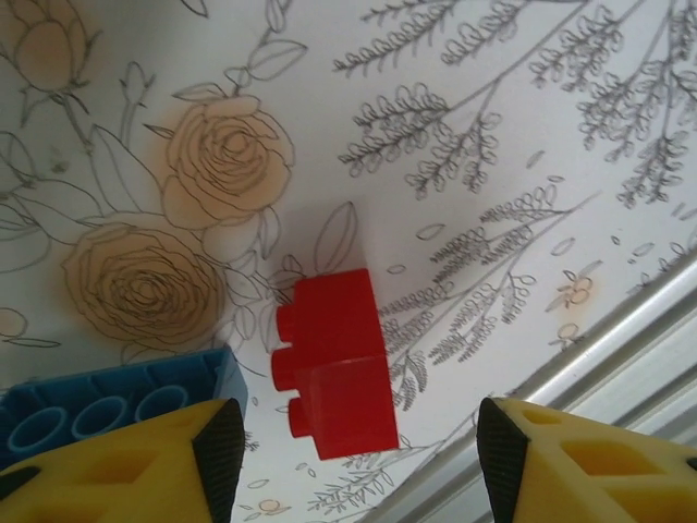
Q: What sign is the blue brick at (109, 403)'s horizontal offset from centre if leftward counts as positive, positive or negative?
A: Positive
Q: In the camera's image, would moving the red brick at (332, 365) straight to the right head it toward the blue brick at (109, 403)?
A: No
